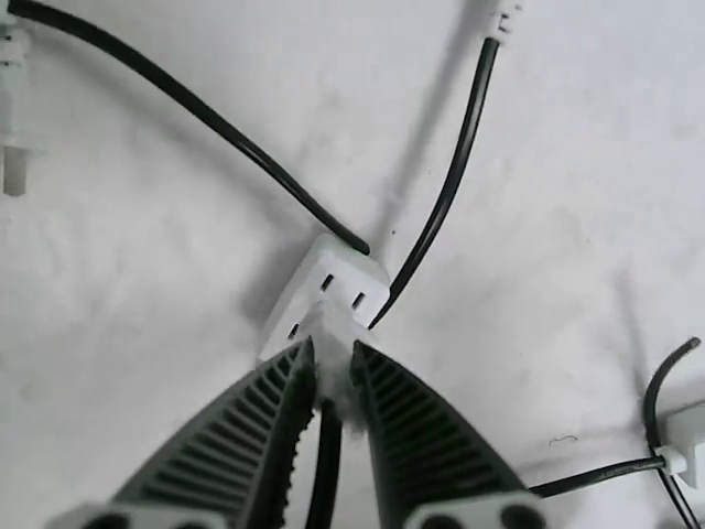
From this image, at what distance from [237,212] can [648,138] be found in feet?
0.444

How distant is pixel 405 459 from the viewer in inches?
3.61

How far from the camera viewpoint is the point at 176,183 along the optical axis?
0.560ft

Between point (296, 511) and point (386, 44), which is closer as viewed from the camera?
point (386, 44)

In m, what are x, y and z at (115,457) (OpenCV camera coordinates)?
(-0.098, 0.085, 0.216)

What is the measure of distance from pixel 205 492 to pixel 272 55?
12.7 centimetres

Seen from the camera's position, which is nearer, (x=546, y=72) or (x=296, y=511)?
(x=546, y=72)

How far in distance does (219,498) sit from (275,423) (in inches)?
0.76

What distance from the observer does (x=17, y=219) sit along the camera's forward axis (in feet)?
0.568

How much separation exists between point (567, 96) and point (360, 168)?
0.067 metres

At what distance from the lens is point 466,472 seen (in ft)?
0.284

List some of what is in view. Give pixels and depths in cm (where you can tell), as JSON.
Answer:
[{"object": "socket block", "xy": [344, 266], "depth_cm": 17.0}, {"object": "spare plug", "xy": [12, 109]}, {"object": "white plug", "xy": [335, 331]}, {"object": "table", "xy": [574, 165], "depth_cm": 16.1}]

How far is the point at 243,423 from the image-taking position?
0.096 meters

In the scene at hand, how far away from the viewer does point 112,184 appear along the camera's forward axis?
170 mm

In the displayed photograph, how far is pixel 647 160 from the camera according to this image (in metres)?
0.161

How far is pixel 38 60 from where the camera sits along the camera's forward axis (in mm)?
155

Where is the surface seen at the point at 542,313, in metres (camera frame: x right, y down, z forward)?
(0.073, 0.019, 0.181)
